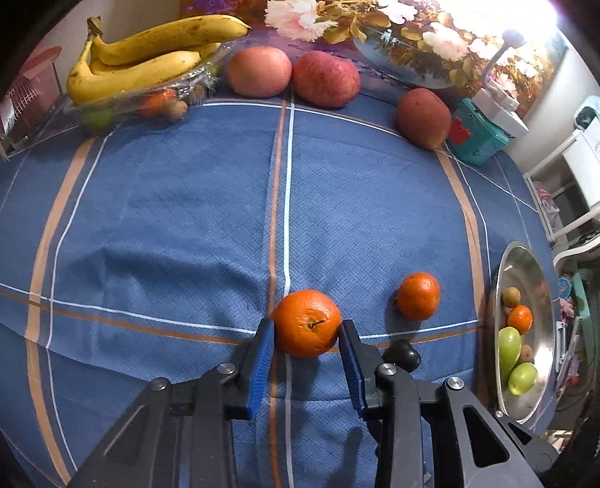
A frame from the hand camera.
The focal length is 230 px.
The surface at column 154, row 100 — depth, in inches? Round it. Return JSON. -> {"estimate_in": 6}
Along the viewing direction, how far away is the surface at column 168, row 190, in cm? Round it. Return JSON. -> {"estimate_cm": 15}
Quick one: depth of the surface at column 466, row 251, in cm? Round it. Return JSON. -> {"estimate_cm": 20}
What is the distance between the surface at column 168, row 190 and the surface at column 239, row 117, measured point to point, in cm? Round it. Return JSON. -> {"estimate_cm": 10}
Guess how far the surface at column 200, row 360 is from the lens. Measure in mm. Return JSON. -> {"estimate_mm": 125}
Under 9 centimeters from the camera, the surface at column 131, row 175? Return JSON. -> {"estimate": false}
